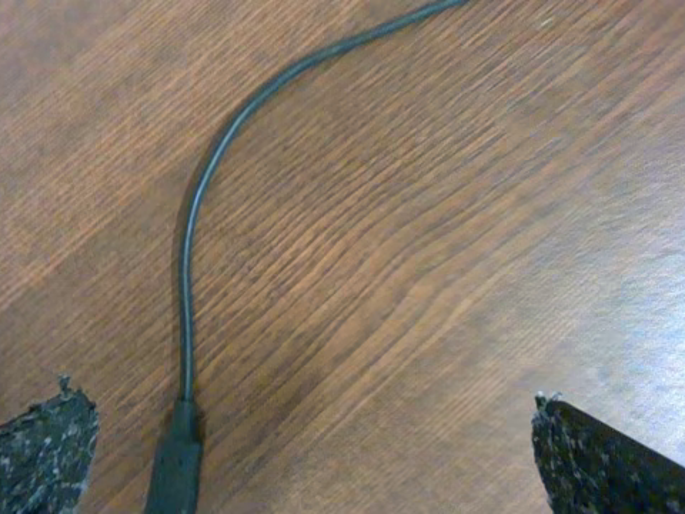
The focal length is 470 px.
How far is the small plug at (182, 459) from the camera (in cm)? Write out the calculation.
Physical size ≈ 1.4 cm
Edges: (156, 455), (200, 463)
Size in pixels = sqrt((200 - 156)^2 + (463 - 455)^2) = 45 px
Distance = focal length * physical size / size in pixels = 470 * 1.4 / 45 = 14.6 cm
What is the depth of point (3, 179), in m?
0.17
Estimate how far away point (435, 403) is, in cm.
14.9
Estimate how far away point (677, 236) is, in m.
0.15
